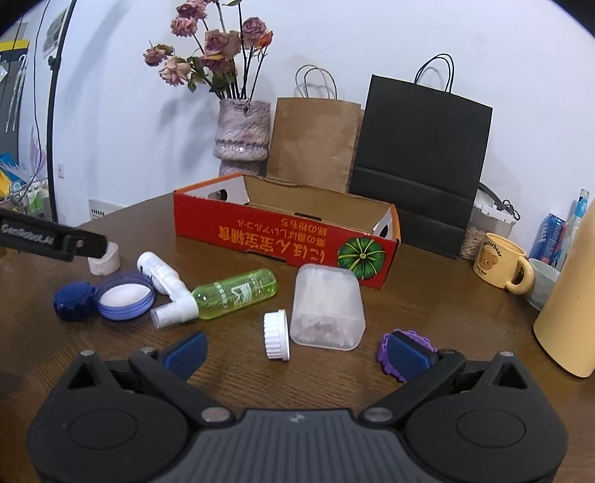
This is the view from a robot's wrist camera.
**Question:** the depth at the spot at pixel (460, 468)? Round it.
**Answer:** Roughly 0.03 metres

**Question:** Tell me if the spot at pixel (197, 84) is farther away than the spot at pixel (302, 101).
**Answer:** Yep

**Question:** Which is the more distant of the spot at pixel (358, 387) and the spot at pixel (132, 250)?
**Answer:** The spot at pixel (132, 250)

**Question:** How far does the camera sit from the spot at pixel (177, 307)? Round it.
**Answer:** Roughly 0.22 metres

**Question:** Work out how far the spot at pixel (460, 468) is from the spot at pixel (177, 307). Round it.
**Answer:** Roughly 0.23 metres

**Question:** Need depth of the spot at pixel (404, 355) from the camera. Round it.
**Answer:** Roughly 0.11 metres

**Question:** How far would I have to move to get from the spot at pixel (302, 101) to the spot at pixel (132, 250) in a straight line? Round it.
**Answer:** Roughly 0.48 metres

**Question:** If I drew a straight line from the spot at pixel (197, 84) to the spot at pixel (404, 355), how long would it be? Round it.
**Answer:** Roughly 0.87 metres

